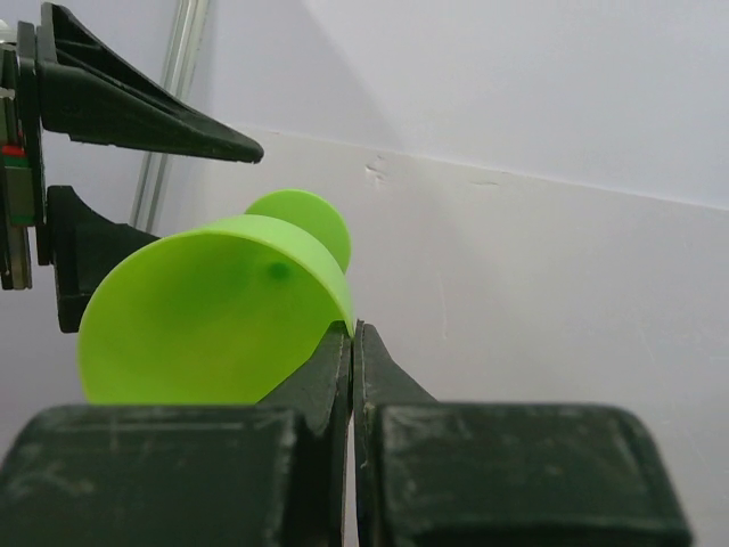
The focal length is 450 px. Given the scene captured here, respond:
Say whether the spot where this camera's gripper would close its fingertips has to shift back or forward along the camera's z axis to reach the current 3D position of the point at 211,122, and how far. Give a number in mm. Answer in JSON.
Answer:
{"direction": "forward", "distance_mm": 43}

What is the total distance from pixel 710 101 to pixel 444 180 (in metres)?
0.216

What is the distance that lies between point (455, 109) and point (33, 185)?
1.258ft

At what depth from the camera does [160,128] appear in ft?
0.539

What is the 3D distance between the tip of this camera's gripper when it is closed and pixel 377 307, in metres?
0.328

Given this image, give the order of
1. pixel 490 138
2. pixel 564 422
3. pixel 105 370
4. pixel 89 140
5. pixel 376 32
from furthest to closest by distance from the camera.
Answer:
pixel 376 32
pixel 490 138
pixel 89 140
pixel 105 370
pixel 564 422

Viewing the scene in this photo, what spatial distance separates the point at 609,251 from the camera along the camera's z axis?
0.367 m

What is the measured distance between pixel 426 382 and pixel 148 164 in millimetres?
516

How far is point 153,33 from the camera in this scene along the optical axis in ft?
2.104

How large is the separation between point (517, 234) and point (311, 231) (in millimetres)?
219

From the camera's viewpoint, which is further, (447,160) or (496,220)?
(447,160)

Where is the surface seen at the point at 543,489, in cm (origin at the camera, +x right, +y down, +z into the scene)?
(1.3, 1.5, 3.1)

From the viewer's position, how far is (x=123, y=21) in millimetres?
615

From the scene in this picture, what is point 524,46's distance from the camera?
0.414 meters

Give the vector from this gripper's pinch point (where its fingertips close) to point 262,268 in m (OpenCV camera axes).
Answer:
(-0.038, -0.022, 0.036)

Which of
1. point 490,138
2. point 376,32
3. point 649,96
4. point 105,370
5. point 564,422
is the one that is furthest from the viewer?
point 376,32

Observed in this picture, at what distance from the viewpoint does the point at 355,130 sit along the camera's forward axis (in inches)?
19.91

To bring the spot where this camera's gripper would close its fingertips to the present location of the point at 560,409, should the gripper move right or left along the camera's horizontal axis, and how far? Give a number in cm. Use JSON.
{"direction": "right", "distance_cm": 1.8}

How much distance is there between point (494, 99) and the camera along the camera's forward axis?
16.81 inches

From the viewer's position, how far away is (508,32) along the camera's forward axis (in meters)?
0.423

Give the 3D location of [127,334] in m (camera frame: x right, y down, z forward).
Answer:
(-0.072, 0.017, 0.139)

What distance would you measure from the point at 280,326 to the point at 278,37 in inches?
20.38

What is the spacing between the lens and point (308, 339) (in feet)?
0.580

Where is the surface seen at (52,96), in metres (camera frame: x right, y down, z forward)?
(-0.100, -0.060, 0.145)

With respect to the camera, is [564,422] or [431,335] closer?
[564,422]

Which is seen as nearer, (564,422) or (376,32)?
(564,422)

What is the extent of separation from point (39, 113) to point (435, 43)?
411 millimetres
